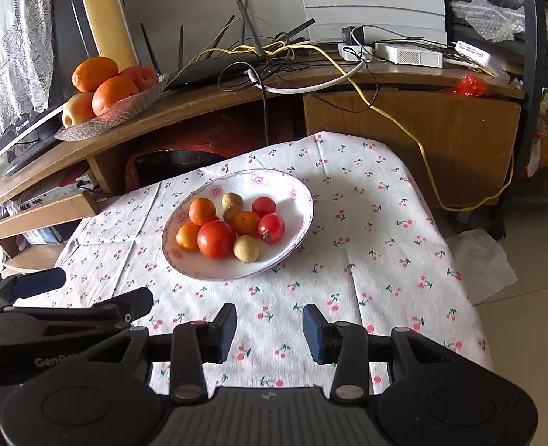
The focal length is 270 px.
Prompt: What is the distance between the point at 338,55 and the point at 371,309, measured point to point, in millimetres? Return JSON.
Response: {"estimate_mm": 560}

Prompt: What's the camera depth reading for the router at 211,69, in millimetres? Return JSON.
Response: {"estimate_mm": 473}

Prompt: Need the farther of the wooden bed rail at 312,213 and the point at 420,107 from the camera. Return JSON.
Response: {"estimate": null}

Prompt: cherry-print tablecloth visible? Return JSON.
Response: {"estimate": true}

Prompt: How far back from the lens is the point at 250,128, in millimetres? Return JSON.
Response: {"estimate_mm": 532}

